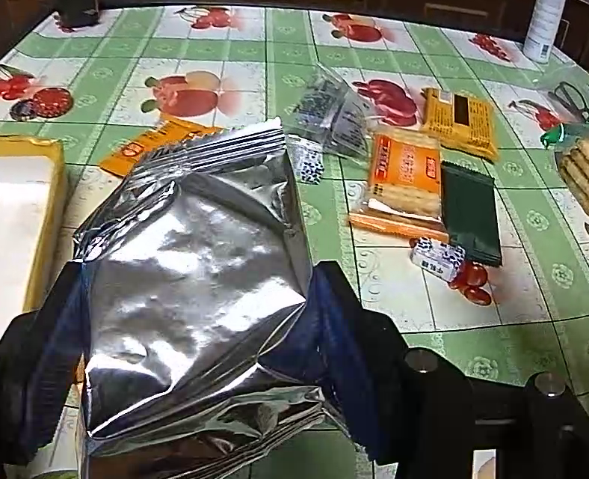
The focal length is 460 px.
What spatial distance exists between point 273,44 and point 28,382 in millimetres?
509

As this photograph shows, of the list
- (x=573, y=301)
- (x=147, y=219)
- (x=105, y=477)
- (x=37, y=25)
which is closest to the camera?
(x=105, y=477)

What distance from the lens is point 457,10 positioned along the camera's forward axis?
1.234 meters

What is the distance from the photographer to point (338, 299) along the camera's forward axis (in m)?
0.105

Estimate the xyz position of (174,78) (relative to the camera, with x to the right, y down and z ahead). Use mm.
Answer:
(-120, -162, 435)

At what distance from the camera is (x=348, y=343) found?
0.094m

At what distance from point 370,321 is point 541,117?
1.586ft

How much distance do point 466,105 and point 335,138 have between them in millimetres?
167

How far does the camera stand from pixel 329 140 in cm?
35.4

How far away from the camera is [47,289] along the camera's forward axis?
245 millimetres

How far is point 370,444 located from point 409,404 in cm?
1.0

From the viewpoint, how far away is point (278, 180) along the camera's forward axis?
0.415ft

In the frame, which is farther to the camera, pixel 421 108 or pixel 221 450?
pixel 421 108

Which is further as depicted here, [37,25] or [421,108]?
[37,25]

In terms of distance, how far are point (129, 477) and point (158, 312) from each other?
0.039 m

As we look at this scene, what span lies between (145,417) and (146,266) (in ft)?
0.116

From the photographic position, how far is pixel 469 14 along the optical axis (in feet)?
4.083

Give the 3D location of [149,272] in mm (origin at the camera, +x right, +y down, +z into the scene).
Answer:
(-33, 8, 103)

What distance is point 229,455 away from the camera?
0.098 meters

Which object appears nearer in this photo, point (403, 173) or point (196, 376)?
point (196, 376)

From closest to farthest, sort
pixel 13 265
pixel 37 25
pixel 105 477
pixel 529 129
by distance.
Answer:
pixel 105 477
pixel 13 265
pixel 529 129
pixel 37 25

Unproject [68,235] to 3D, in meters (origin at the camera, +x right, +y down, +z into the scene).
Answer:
(-0.149, 0.001, 0.281)

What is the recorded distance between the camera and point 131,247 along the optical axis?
4.12 inches
